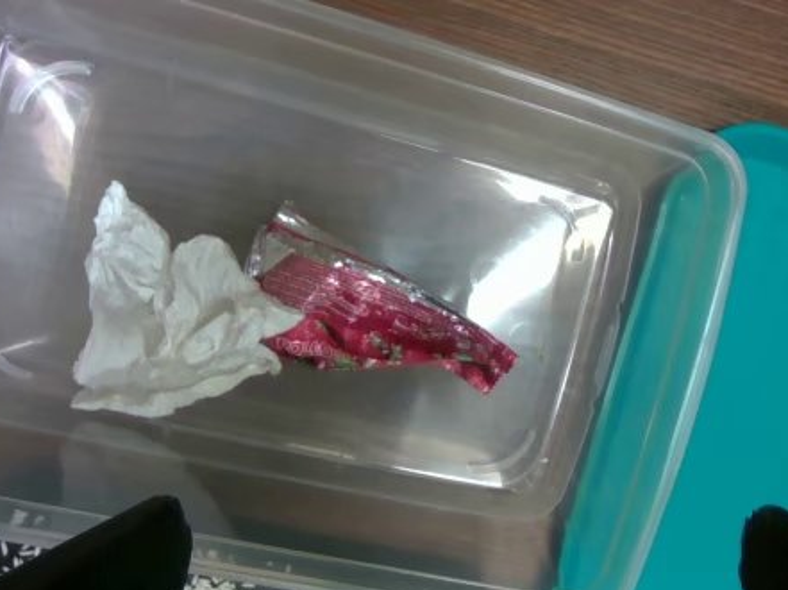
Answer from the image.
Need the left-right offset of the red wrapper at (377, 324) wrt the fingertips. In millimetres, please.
40 mm to the left.
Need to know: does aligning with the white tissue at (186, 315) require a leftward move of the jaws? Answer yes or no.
Yes.
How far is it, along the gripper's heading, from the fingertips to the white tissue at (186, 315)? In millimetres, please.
145 mm.
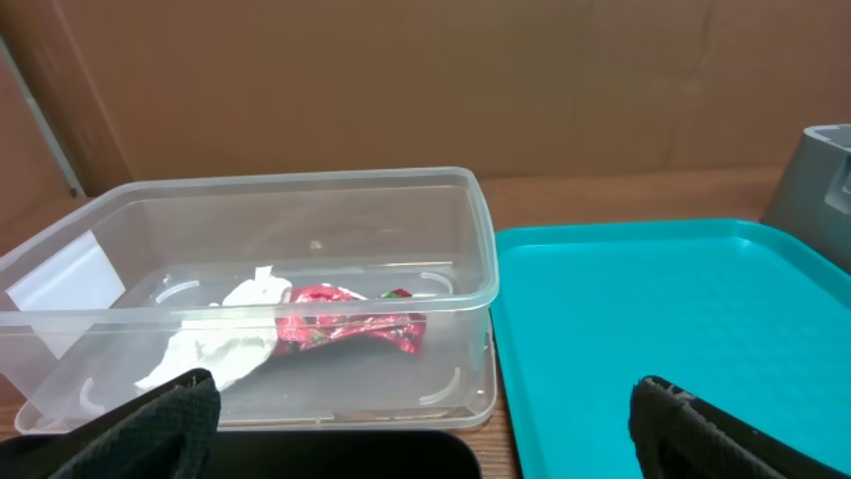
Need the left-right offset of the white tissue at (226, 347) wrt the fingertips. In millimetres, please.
138 mm to the left.
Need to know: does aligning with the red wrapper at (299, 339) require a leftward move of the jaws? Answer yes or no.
Yes.
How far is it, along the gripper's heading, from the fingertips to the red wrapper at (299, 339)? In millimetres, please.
181 mm.
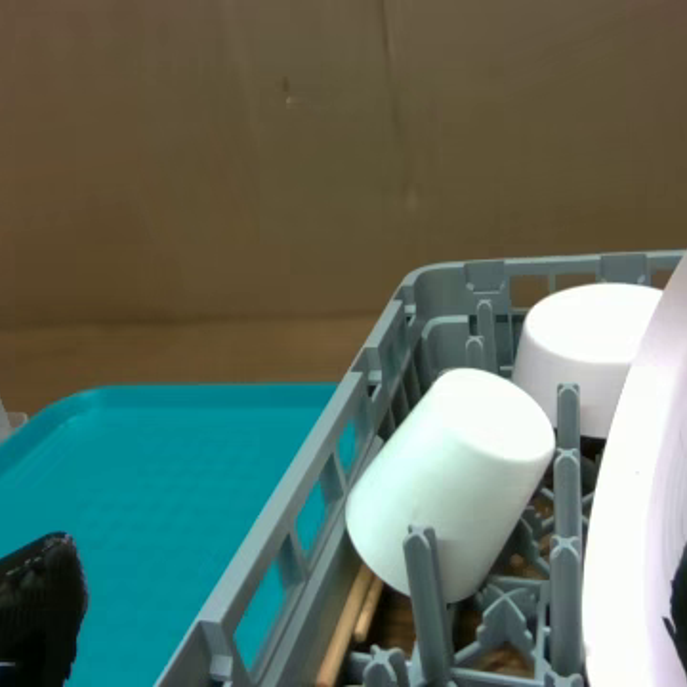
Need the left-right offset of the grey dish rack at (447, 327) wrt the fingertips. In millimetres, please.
52 mm to the right.
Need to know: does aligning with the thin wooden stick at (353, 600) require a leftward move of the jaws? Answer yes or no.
Yes.
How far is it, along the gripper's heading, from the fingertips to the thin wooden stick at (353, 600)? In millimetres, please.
137 mm.
